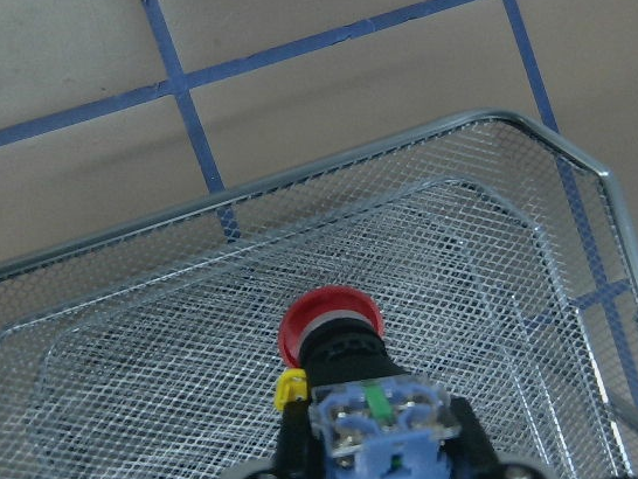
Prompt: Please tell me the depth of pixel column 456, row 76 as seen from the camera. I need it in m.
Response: 0.379 meters

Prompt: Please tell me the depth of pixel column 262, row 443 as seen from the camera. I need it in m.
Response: 0.351 meters

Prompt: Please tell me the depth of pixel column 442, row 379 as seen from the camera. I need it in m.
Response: 0.361 meters

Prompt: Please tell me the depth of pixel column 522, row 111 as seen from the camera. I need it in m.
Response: 0.385 meters

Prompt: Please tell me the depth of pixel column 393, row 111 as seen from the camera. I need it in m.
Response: 0.374 meters

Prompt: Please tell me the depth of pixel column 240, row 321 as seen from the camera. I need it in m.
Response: 0.353 meters

